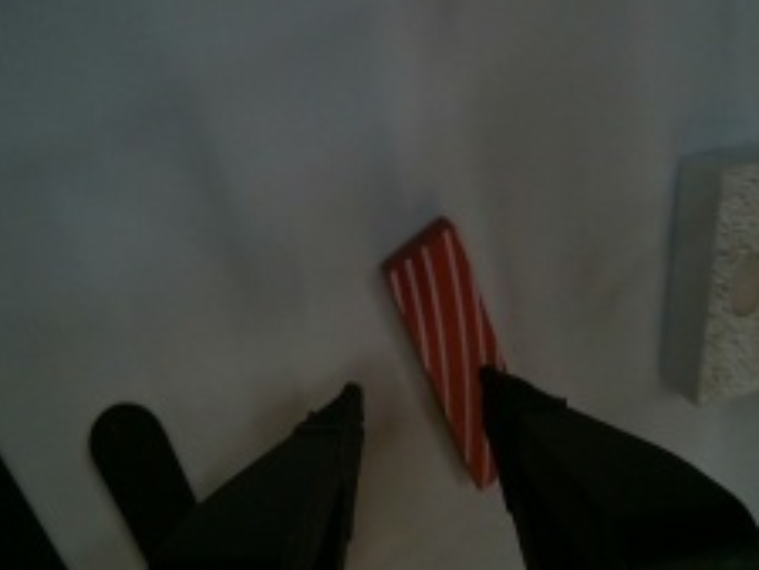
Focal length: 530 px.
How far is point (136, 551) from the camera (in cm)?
18.0
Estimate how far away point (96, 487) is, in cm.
17.1
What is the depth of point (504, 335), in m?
0.196
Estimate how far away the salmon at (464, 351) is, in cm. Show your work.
True size ~ 2.6 cm
Edge pixels: (424, 368), (493, 340)
Size in pixels = sqrt((493 - 424)**2 + (368 - 340)**2) = 74 px
Depth = focal length * true size / size in pixels = 530 * 2.6 / 74 = 18.6 cm
